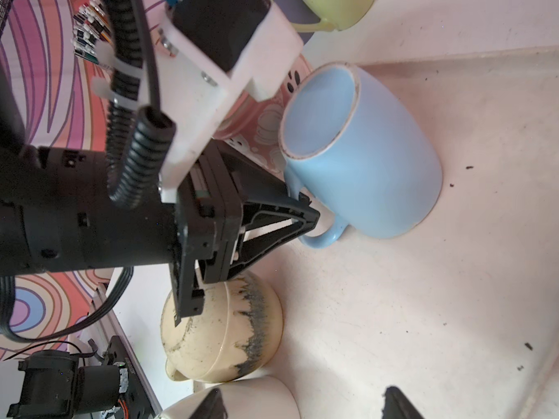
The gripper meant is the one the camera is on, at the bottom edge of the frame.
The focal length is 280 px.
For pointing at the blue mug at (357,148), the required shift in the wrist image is up.
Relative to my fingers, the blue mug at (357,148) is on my right.
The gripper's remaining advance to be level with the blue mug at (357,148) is 9.3cm.
